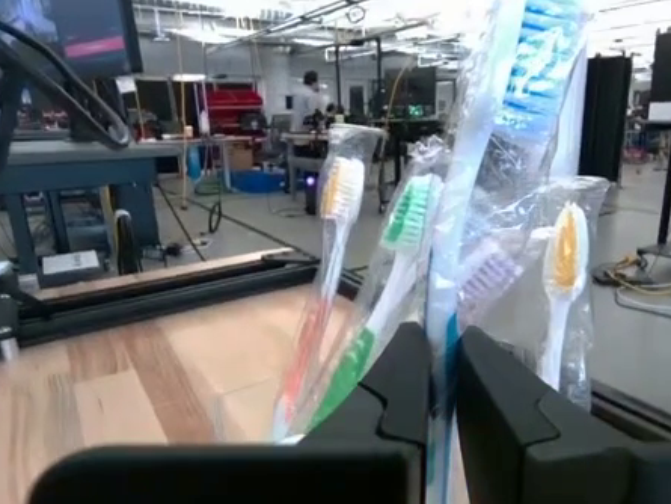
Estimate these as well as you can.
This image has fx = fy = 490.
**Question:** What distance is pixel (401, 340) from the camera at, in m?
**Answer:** roughly 0.094 m

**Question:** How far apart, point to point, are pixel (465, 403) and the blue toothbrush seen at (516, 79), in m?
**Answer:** roughly 0.061 m

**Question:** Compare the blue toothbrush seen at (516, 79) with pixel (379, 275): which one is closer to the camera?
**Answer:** the blue toothbrush seen at (516, 79)

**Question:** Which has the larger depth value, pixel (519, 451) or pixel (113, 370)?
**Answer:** pixel (113, 370)

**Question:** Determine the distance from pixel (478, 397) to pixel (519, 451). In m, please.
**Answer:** roughly 0.018 m

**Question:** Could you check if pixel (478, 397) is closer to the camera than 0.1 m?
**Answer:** yep

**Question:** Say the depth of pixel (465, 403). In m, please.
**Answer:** roughly 0.081 m

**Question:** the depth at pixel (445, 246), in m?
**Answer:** roughly 0.091 m

